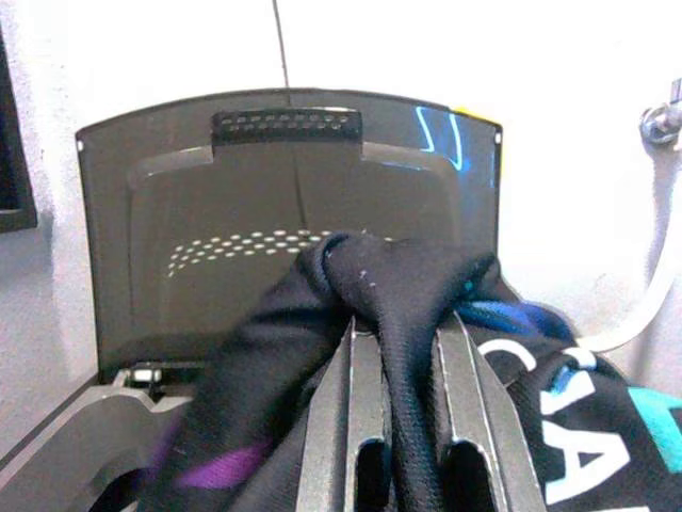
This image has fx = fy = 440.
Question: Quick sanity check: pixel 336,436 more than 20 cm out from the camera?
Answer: no

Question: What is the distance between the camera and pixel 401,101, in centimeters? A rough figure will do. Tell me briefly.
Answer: The distance from the camera to pixel 401,101 is 39 cm.

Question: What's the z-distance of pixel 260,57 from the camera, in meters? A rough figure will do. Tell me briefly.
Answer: In camera coordinates, pixel 260,57 has a depth of 0.52 m.

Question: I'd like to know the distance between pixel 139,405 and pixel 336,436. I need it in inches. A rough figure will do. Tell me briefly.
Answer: The real-world distance between pixel 139,405 and pixel 336,436 is approximately 18 in.

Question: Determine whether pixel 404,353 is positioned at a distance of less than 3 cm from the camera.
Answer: no

